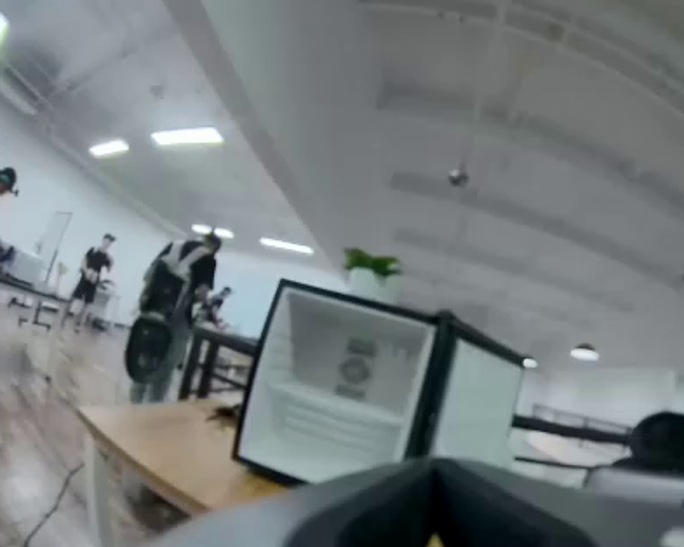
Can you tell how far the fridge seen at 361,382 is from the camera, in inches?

28.6 in

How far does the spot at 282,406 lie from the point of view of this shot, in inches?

28.3 in

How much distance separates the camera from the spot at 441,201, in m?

2.990 m

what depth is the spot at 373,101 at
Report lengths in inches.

90.6 in

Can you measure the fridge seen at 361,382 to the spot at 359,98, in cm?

232.9 cm

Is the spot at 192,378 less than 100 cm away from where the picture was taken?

no

